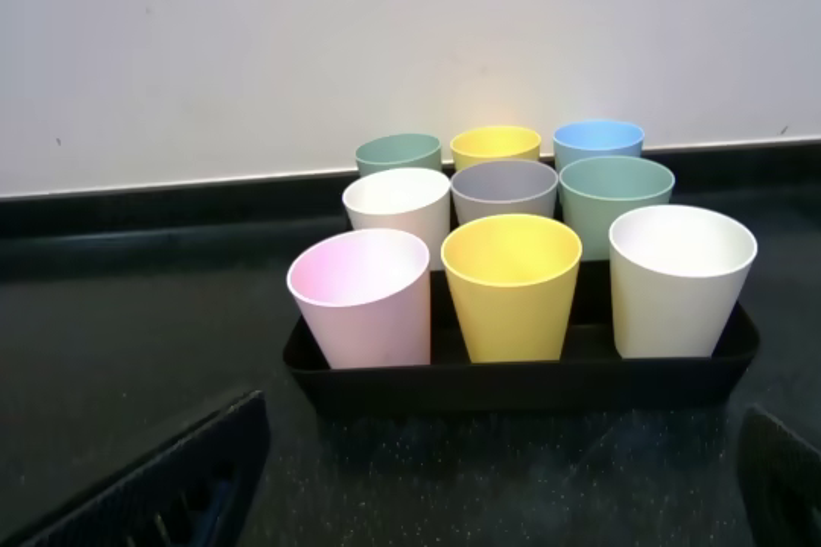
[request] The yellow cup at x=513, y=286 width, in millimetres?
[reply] About 64 millimetres, judging by the image.
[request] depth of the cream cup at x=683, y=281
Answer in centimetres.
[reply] Estimated at 22.8 centimetres.
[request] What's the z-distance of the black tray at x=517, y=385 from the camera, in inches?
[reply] I'd say 10.4 inches.
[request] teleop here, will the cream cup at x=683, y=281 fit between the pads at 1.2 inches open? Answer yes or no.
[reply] no
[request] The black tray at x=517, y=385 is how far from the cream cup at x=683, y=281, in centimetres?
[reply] roughly 9.9 centimetres
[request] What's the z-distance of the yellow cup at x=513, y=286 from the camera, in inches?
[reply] Approximately 9.2 inches.
